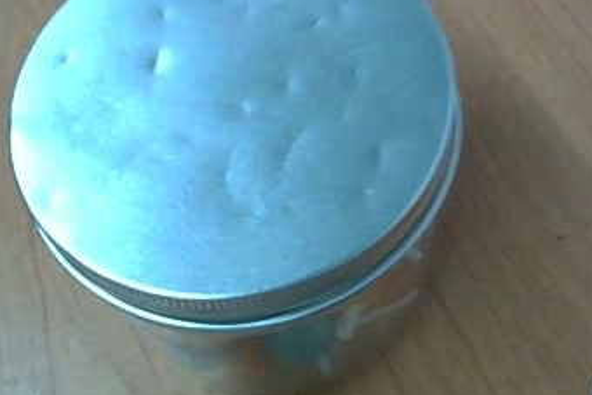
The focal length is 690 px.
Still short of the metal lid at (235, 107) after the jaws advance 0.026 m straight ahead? yes
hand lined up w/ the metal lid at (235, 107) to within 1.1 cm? no
